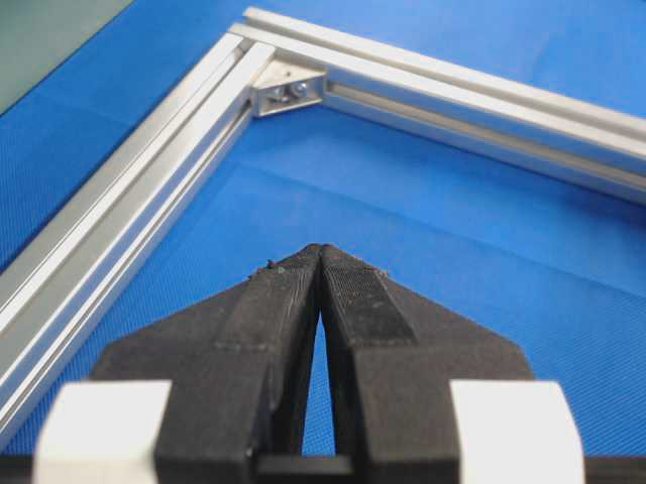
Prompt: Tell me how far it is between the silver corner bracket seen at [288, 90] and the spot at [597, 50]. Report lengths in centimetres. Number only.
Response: 20.8

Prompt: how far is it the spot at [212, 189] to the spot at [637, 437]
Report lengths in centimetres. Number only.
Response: 20.4

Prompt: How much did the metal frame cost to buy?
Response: The photo can't show that.

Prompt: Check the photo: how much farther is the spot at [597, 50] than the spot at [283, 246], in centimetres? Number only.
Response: 12.0

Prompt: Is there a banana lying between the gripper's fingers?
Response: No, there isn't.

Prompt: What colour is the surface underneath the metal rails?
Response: Blue

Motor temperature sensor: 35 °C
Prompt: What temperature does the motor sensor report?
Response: 35 °C

